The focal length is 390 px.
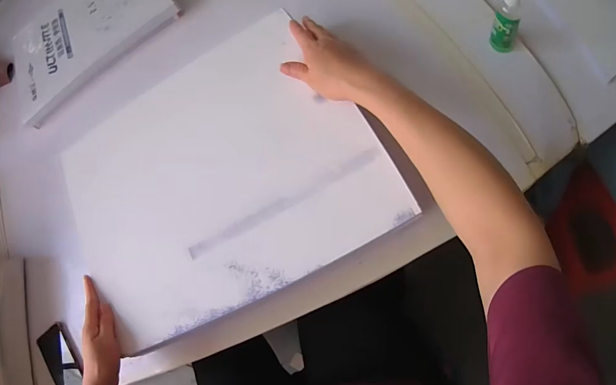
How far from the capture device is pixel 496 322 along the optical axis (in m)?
0.267

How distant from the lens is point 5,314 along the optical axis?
1.731 feet

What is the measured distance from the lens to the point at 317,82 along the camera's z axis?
1.429ft

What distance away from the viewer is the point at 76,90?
65.3cm

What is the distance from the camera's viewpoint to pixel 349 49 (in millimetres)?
448

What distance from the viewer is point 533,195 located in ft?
3.185

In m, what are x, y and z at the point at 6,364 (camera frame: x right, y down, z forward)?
(-0.537, 0.324, 0.494)

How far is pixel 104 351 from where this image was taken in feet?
1.338

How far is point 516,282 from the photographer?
26.6cm

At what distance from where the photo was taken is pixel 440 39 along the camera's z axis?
1.806 feet
